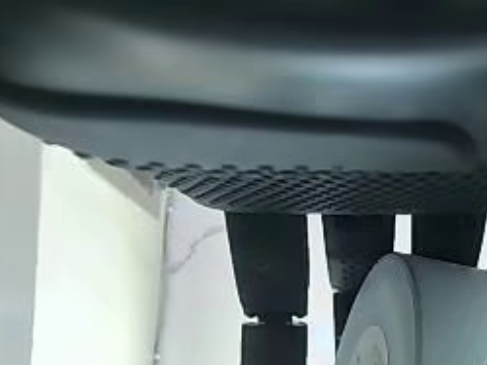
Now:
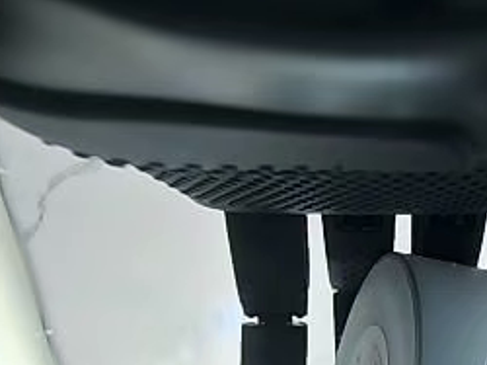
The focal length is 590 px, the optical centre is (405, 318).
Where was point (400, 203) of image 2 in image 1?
on the gripper
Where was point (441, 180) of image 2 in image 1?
on the gripper
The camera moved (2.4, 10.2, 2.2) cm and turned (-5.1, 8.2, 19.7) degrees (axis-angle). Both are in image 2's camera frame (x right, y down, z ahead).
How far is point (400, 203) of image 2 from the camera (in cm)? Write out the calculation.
Same point in image 1: it moves with the camera, so can't triangulate
Depth by eye ≈ 9.4 cm
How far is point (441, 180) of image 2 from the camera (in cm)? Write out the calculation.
Same point in image 1: it moves with the camera, so can't triangulate
Depth by eye ≈ 8.3 cm
